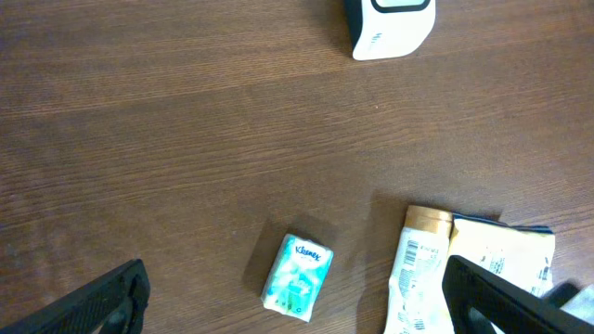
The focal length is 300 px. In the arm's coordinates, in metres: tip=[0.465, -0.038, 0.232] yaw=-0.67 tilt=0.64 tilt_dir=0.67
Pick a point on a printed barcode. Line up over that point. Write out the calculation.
Printed barcode: at (413, 245)
Going straight down, the gripper lands at: (259, 233)
Error right in the picture: about 0.169 m
Error up in the picture: about -0.012 m
Picture right, in the arm's axes = (cos(yaw), sin(yaw)) = (cos(-0.67), sin(-0.67)) = (0.784, -0.621)
Picture up, in the arm's axes = (-sin(yaw), cos(yaw)) = (0.621, 0.784)
Move = error right * picture right + error up * picture up = 0.169 * (0.784, -0.621) + (-0.012) * (0.621, 0.784) = (0.125, -0.114) m
New position = tip + move = (0.465, -0.038) + (0.125, -0.114) = (0.590, -0.152) m
Distance to move = sqrt(0.125^2 + (-0.114)^2) = 0.169 m
Lined up before the move (within 0.02 m)? 0.169 >= 0.02, so no
